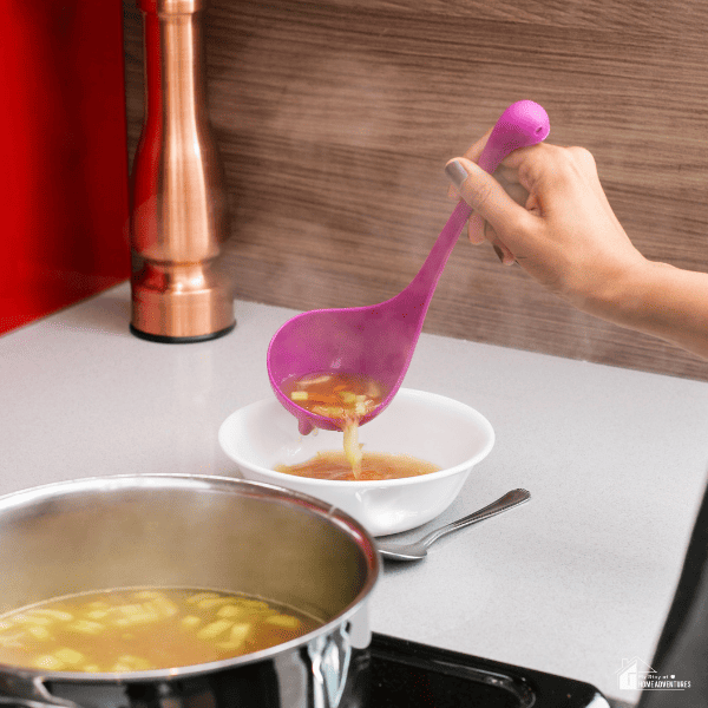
- How long is the white ceramic bowl at (384,433) in actual size, in cm? Leave out the unit.
= 15.0
